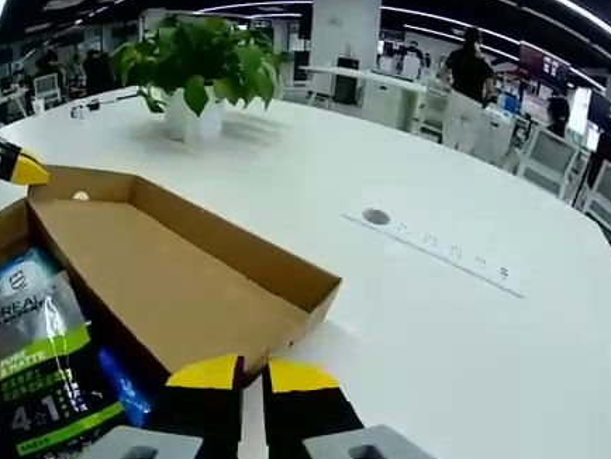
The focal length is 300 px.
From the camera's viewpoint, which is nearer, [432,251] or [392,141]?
[432,251]

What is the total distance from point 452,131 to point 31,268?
110.65 inches

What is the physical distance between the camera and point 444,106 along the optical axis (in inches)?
94.01

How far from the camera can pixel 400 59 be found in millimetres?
4600

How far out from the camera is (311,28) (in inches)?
186.72

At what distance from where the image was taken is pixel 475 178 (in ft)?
2.10

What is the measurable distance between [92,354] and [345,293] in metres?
0.23

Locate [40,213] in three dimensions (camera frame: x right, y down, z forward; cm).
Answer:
(-24.3, -1.5, 19.4)

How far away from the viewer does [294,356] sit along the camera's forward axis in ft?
0.75

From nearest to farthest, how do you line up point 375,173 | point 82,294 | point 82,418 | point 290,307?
1. point 82,418
2. point 82,294
3. point 290,307
4. point 375,173

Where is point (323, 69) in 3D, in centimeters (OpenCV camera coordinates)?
(28.5, -194.2, 327.1)

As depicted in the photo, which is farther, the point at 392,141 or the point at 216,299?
the point at 392,141

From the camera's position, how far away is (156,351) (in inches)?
4.99

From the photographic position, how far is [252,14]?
16.653 feet

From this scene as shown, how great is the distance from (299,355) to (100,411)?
16.0 cm

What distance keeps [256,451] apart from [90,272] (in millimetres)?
167

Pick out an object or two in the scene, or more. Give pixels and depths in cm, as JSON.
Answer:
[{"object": "packs", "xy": [38, 372], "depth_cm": 10.2}]

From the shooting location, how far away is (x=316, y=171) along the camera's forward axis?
53.2 centimetres
